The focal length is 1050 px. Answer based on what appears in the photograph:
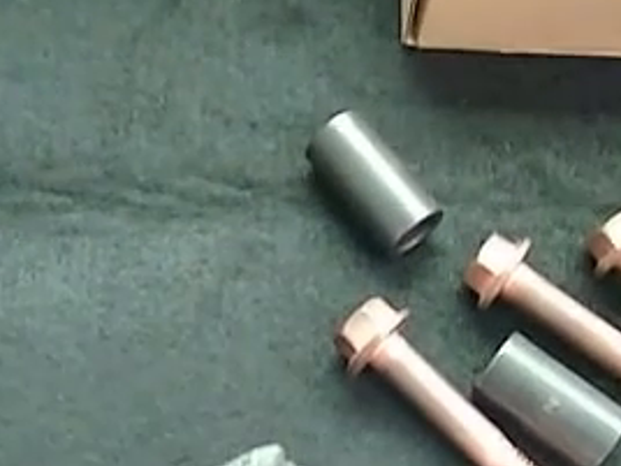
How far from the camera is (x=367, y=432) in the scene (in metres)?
0.237

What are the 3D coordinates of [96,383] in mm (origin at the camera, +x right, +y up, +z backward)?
(-48, -34, -237)

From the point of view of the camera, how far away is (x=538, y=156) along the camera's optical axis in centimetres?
26.5

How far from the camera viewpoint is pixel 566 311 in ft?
0.793

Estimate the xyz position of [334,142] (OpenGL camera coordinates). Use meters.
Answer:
(0.006, 0.021, -0.251)

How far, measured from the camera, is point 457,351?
24.7 cm

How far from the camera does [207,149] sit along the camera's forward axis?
0.262 m

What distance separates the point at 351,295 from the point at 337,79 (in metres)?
0.057

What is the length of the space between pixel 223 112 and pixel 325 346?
0.064 metres

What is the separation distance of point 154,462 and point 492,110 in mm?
121

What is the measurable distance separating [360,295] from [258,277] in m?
0.025

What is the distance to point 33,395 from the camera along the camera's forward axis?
23.6 cm

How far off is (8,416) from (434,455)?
0.314ft

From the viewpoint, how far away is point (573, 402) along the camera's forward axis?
22.9cm

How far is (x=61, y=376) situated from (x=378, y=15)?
12.1 cm

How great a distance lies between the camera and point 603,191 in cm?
26.3

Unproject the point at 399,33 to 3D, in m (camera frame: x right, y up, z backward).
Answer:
(0.023, 0.051, -0.276)

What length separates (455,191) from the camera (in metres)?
0.262
